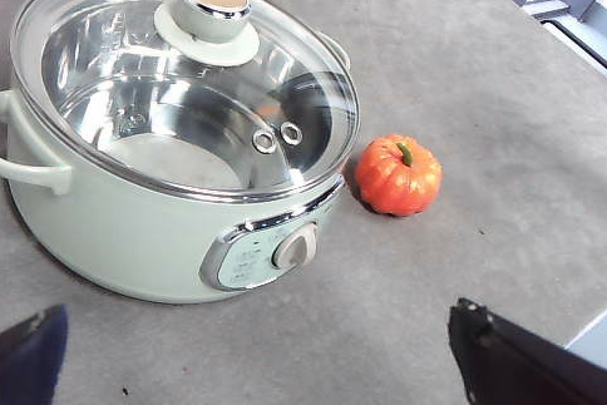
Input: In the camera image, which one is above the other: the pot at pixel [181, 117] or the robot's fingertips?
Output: the pot at pixel [181, 117]
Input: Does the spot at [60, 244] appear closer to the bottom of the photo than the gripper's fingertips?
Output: no
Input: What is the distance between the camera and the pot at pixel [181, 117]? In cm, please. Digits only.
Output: 52.1
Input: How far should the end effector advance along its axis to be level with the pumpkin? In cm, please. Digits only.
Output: 38.9
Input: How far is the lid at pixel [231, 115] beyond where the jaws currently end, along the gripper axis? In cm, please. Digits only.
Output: 39.5
